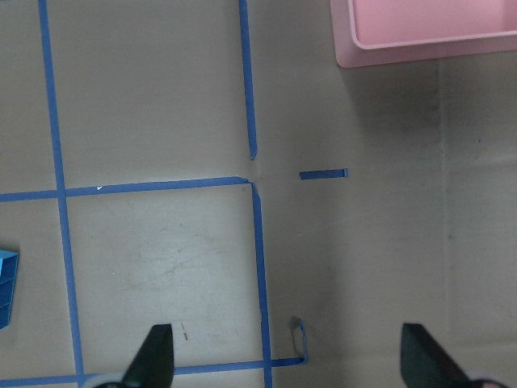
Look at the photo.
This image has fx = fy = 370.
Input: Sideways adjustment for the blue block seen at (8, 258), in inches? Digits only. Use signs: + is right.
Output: -12.5
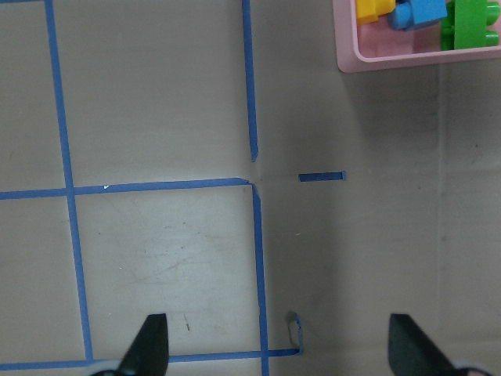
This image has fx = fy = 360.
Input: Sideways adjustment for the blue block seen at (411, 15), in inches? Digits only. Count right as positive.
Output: 6.6
